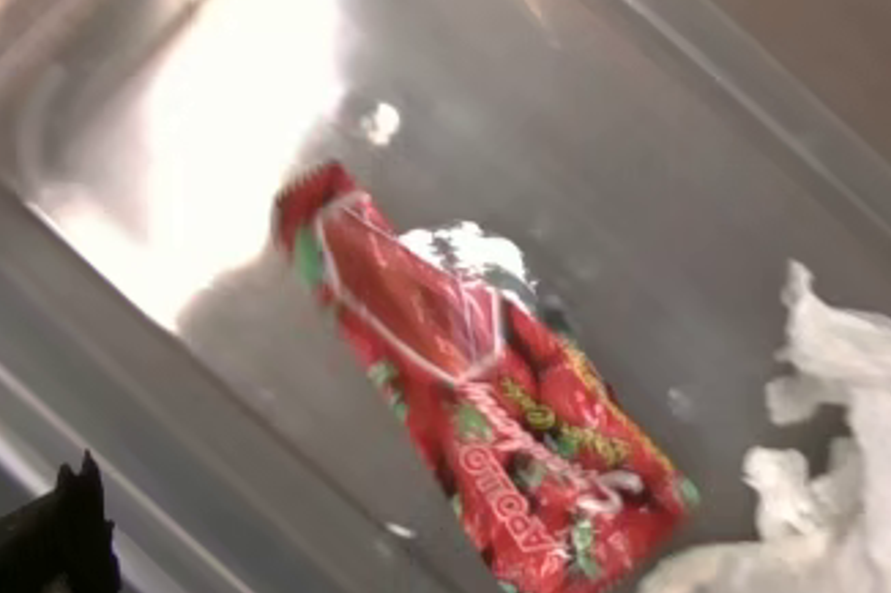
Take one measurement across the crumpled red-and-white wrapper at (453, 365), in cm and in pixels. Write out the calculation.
True span: about 13.7 cm
Edges: (298, 178), (628, 576)
Apparent span = sqrt((628 - 298)^2 + (576 - 178)^2) = 517 px
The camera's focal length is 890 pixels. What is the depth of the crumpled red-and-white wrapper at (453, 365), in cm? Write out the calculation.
Distance from the camera = focal length * true span / apparent span = 890 * 13.7 / 517 = 23.6 cm
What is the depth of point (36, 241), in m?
0.243
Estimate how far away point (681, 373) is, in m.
0.258
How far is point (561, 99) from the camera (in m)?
0.264
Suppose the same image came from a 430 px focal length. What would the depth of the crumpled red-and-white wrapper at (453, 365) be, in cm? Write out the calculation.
Distance from the camera = focal length * true span / apparent span = 430 * 13.7 / 517 = 11.4 cm
